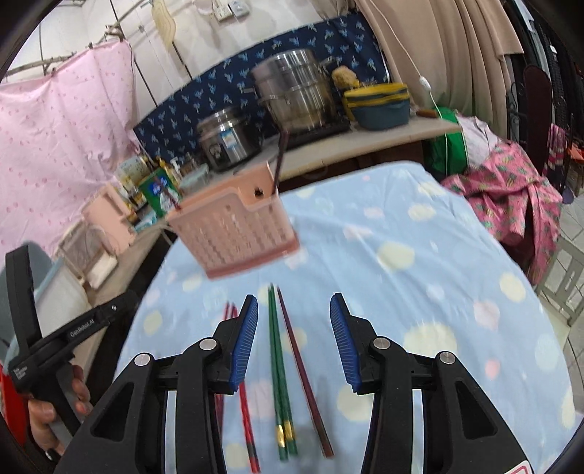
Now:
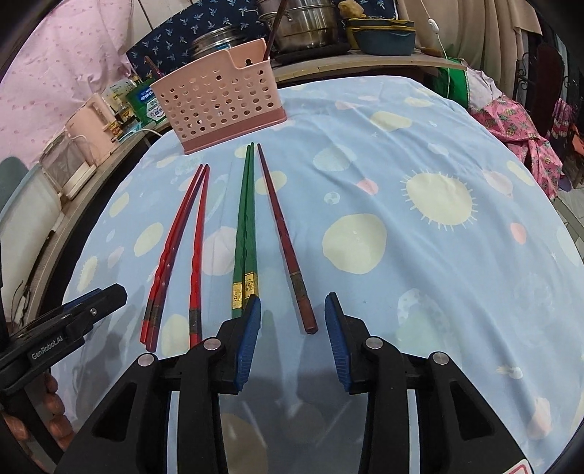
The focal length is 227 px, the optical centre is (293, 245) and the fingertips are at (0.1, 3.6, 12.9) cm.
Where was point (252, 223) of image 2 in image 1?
[284, 382]
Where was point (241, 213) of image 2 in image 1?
[274, 369]
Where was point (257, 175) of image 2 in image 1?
[281, 329]
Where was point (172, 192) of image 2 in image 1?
[206, 327]
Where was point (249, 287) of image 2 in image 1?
[288, 431]
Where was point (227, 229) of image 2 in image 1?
[264, 382]
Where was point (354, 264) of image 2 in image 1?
[359, 414]
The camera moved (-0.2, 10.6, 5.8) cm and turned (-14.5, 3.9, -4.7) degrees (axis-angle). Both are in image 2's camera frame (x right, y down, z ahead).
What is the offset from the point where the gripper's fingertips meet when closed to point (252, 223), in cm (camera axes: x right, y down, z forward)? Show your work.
Same point in image 1: (284, 382)
Lens distortion: too large to triangulate
Depth ≈ 18.3 cm
Right of the camera = (x − centre x) × depth ÷ focal length = (252 − 293) × 18.3 ÷ 227 = -3.3 cm
Down from the camera = (y − centre y) × depth ÷ focal length = (223 − 245) × 18.3 ÷ 227 = -1.8 cm
Offset = (right, down, depth) − fingertips = (-3.3, -1.8, 18.3) − (0.1, 3.6, 12.9) = (-3.4, -5.4, 5.4) cm
Between the fingers? no
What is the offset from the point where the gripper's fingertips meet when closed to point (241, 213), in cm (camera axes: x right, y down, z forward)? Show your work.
Same point in image 1: (274, 369)
Lens distortion: too large to triangulate
Depth ≈ 19.5 cm
Right of the camera = (x − centre x) × depth ÷ focal length = (241 − 293) × 19.5 ÷ 227 = -4.5 cm
Down from the camera = (y − centre y) × depth ÷ focal length = (213 − 245) × 19.5 ÷ 227 = -2.7 cm
Offset = (right, down, depth) − fingertips = (-4.5, -2.7, 19.5) − (0.1, 3.6, 12.9) = (-4.6, -6.3, 6.6) cm
Between the fingers? no
